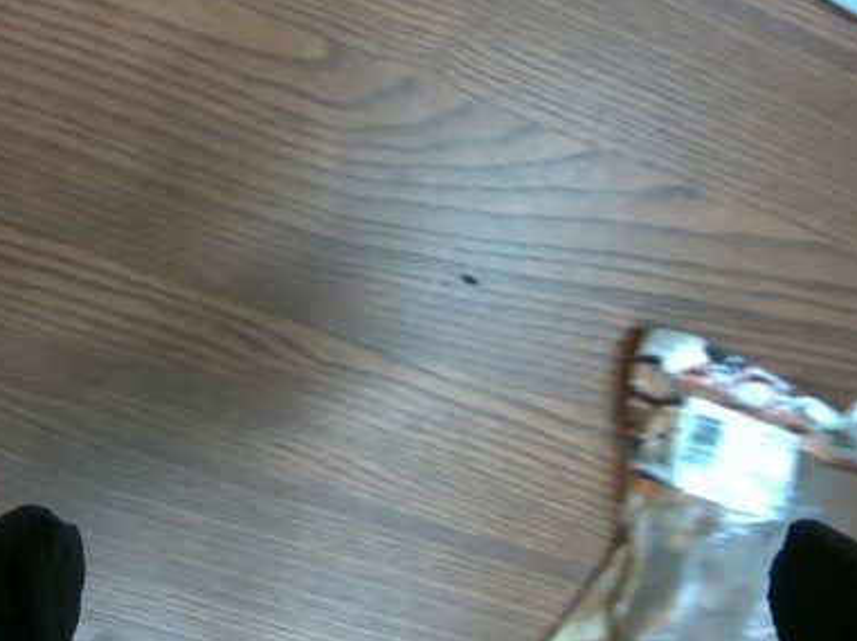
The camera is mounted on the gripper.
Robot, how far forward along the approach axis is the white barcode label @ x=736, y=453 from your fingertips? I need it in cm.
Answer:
22.6 cm
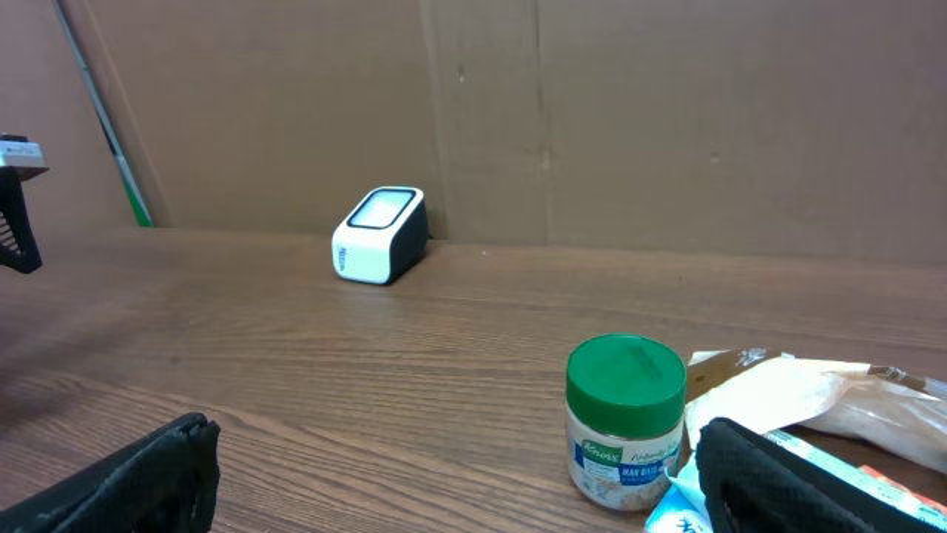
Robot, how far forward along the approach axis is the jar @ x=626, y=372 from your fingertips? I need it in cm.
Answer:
14.6 cm
